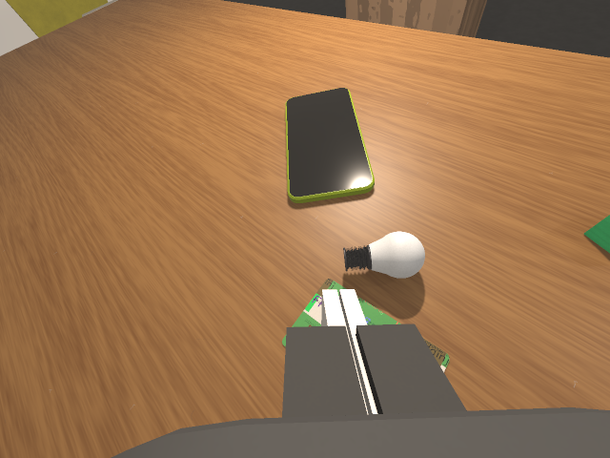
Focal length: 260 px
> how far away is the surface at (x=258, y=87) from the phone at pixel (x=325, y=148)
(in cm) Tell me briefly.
Close to 17.1 cm.
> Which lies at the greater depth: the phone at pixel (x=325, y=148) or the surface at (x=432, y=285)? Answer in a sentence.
The phone at pixel (x=325, y=148) is the more distant one.
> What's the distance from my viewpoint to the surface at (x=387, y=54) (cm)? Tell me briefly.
33.5 cm or so.
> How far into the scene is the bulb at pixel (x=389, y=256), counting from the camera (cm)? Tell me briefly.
Roughly 15.9 cm from the viewpoint.
